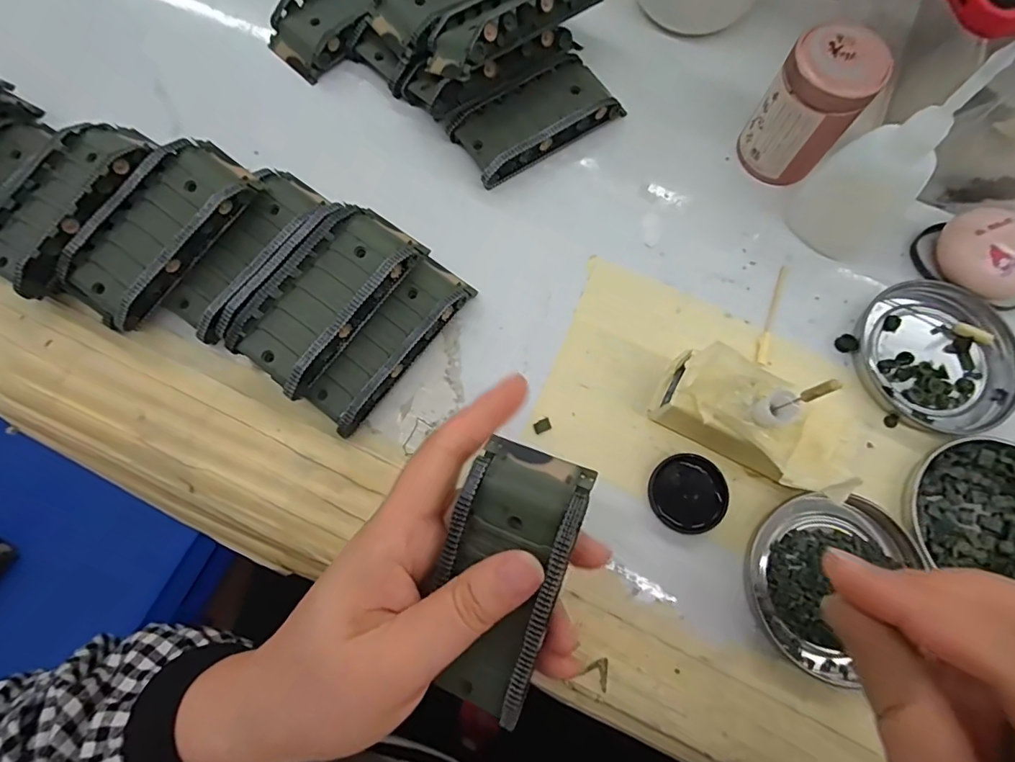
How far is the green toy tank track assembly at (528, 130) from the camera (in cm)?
29.6
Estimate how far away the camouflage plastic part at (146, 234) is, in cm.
25.9
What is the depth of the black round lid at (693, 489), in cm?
24.5
